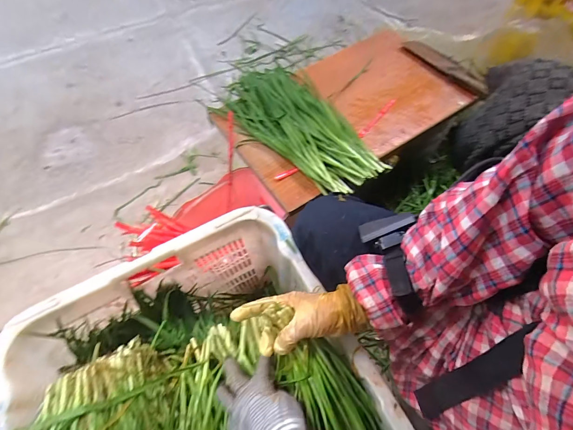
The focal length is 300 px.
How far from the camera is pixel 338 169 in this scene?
2.085 feet

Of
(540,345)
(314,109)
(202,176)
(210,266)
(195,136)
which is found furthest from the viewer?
(195,136)

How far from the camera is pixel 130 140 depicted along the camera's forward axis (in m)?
1.226

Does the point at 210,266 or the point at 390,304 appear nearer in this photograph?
the point at 390,304

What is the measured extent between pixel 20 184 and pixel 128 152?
16.69 inches

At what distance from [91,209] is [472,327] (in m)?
1.125

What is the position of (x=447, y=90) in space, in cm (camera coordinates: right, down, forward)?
(40.6, -31.5, 76.5)

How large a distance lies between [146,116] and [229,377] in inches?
46.73

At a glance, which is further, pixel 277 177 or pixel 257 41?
pixel 257 41

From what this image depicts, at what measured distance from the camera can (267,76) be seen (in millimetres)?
822

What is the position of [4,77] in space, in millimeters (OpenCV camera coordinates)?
(-1358, -663, 1460)

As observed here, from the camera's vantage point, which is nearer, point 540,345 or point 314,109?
point 540,345

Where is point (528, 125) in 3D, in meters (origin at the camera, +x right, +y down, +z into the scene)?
(0.425, -0.158, 0.533)

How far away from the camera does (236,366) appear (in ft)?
1.409

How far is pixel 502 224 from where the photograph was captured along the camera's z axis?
0.936 feet

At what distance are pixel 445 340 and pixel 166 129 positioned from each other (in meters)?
1.222

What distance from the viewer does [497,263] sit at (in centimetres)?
30.1

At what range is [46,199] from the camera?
1075 mm

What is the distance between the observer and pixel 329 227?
0.418 metres

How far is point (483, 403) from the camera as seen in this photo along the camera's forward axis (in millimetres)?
337

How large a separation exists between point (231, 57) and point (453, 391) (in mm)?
1555

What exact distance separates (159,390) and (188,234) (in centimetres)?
25.0

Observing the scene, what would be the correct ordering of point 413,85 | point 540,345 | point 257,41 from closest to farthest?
point 540,345
point 413,85
point 257,41
